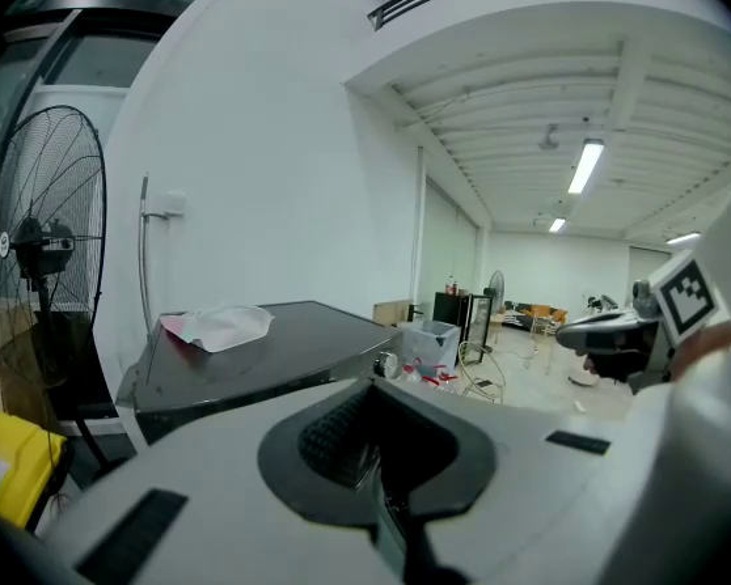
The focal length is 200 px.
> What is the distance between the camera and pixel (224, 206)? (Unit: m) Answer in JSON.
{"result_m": 0.77}
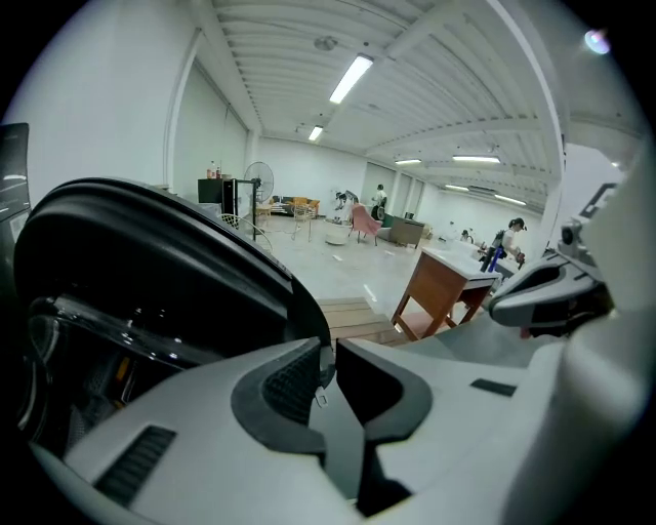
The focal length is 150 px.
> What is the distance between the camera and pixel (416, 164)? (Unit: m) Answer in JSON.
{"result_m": 5.01}
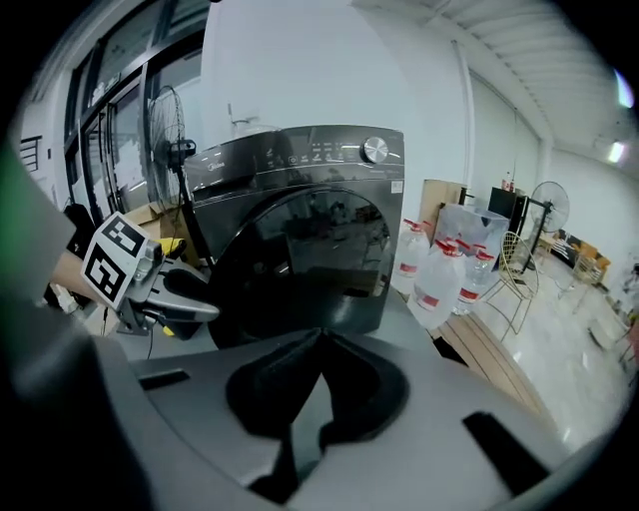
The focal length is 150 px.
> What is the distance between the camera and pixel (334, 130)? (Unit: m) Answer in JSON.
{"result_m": 0.29}
